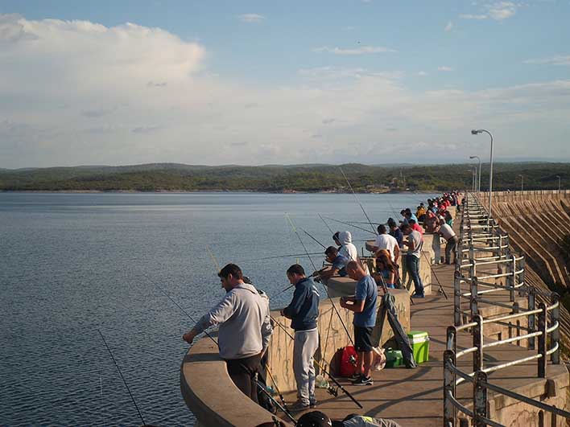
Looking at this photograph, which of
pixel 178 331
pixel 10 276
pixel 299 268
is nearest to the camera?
pixel 299 268

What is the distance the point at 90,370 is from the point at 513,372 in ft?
37.5

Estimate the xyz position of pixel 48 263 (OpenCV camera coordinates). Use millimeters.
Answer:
(-13724, 2900, 39852)

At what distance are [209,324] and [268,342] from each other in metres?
1.05

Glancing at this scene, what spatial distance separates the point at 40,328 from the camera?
71.6 feet

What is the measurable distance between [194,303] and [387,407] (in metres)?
18.1

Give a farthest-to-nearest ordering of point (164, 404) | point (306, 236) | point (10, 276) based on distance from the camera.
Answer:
1. point (306, 236)
2. point (10, 276)
3. point (164, 404)

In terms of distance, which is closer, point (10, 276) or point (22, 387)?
point (22, 387)

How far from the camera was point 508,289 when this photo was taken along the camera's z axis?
9795 millimetres

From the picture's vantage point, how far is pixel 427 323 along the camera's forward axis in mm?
12155

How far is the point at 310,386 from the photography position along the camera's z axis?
757cm

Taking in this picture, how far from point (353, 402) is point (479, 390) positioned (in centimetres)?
261

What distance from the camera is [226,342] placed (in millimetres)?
6325

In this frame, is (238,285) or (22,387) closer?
(238,285)

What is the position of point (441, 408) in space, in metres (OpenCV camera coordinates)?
(1.69, 2.11, 7.41)

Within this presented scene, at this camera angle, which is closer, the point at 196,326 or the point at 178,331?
the point at 196,326

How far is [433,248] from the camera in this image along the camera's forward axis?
20982mm

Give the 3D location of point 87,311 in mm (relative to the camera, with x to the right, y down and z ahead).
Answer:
(-7045, 3502, 24457)

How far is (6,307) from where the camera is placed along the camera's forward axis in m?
25.7

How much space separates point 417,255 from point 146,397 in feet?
21.4

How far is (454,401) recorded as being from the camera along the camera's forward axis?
5468mm

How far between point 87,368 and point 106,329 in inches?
179

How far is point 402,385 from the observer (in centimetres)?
842
